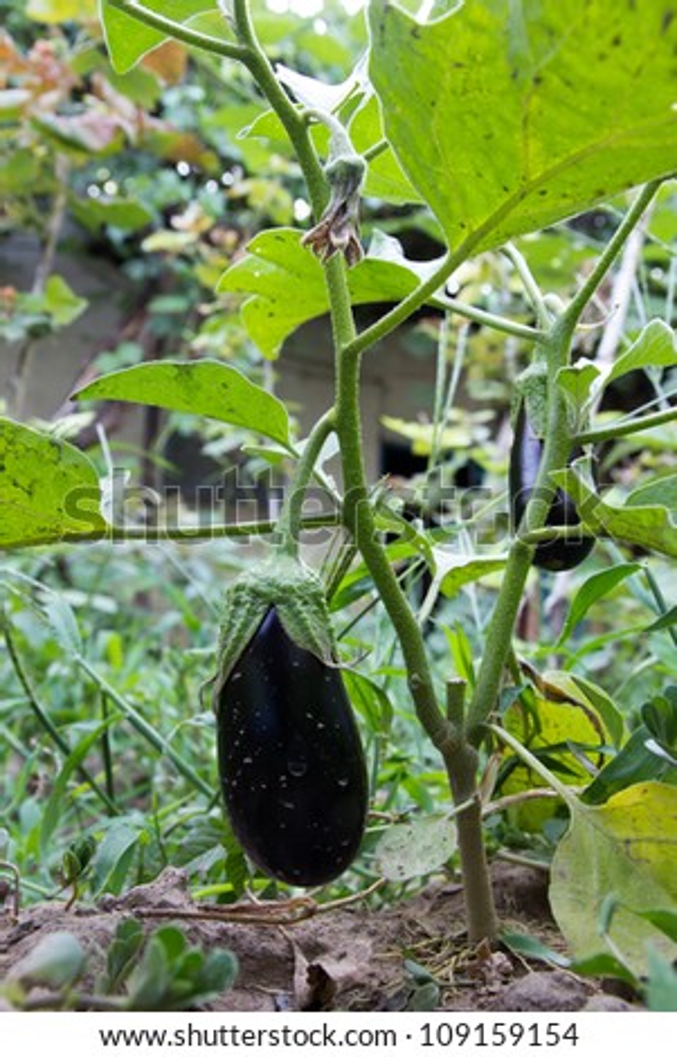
How far does the camera sit from the green leaf seen at (307, 282)? -> 1003 mm
From the image, estimate how long the small unripe eggplant seen at (289, 752) really is. -> 144 mm
What's the depth to the green calyx seen at (286, 603)? -> 842 mm
For a 100 mm opening, is the green calyx seen at (286, 603) narrow enough? -> Yep
I need the width of the small unripe eggplant seen at (289, 752). -> 67 mm
need distance the thick plant stem seen at (545, 486) to the green leaf seen at (307, 282) -> 195 mm
